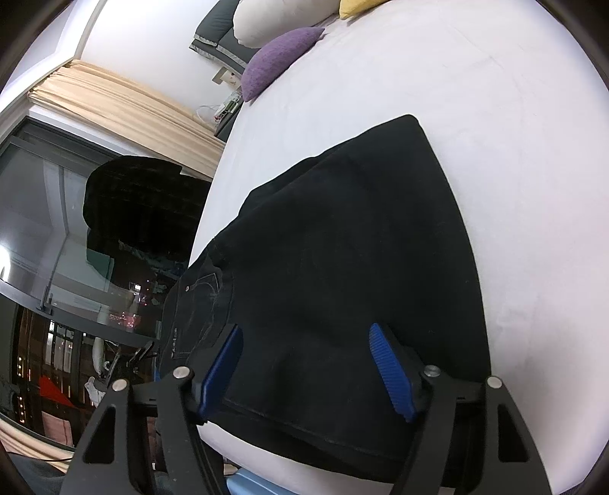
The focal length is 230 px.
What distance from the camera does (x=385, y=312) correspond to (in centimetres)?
12.1

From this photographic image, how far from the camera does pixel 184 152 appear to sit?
4.205 feet

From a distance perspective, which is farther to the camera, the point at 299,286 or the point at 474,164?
the point at 299,286

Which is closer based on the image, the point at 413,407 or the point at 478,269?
the point at 413,407

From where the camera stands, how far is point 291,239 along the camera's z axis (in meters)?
0.185

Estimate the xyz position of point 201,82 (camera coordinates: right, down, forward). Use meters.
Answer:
(-0.804, -1.410, 1.279)

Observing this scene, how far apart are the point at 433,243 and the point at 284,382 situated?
0.427ft

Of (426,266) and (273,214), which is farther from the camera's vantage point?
(273,214)

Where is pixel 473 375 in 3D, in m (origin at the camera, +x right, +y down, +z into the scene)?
(0.074, 0.049, 0.075)

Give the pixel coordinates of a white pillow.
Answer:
(281,16)

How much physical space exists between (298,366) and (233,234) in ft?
0.459

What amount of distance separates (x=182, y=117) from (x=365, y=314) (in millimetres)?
1880

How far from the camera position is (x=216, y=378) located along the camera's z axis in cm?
7.6

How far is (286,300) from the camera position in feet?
0.585

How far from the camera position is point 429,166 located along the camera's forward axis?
112mm

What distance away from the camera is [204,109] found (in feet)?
4.796

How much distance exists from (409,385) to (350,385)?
0.196ft

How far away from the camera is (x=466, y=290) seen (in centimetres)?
9.0

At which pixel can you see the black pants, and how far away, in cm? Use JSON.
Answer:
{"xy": [342, 248], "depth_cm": 15.0}

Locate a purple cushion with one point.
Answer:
[277,57]

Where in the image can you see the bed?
(437,76)
